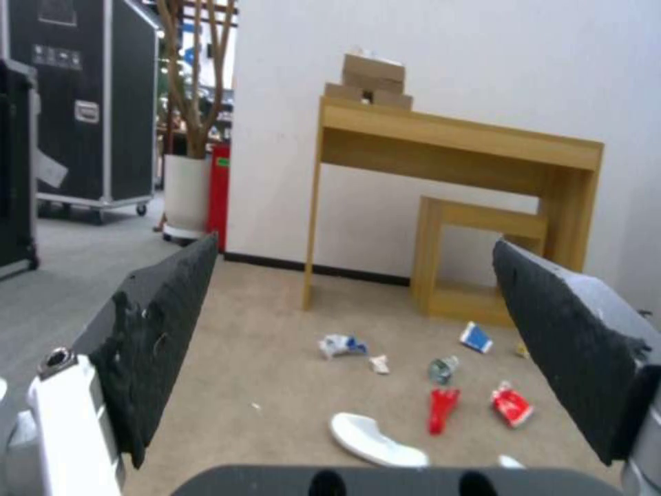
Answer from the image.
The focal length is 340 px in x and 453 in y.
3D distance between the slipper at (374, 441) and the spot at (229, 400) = 0.43 m.
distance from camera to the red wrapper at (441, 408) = 1.03 m.
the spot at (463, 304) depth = 1.83 m.
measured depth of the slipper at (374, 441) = 0.88 m.
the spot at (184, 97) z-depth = 2.38 m.
